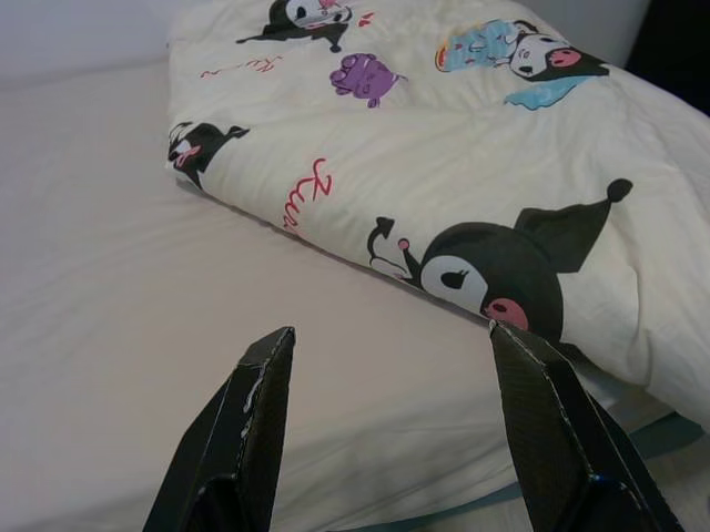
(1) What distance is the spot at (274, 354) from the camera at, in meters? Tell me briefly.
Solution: The estimated depth of the spot at (274, 354) from the camera is 0.094 meters.
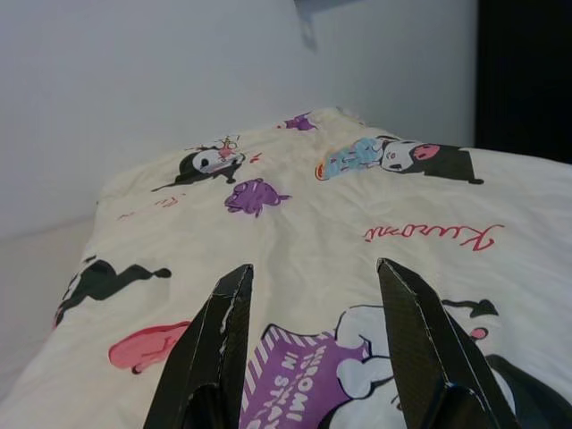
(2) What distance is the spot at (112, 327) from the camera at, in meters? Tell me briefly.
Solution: The estimated depth of the spot at (112, 327) from the camera is 0.380 meters.
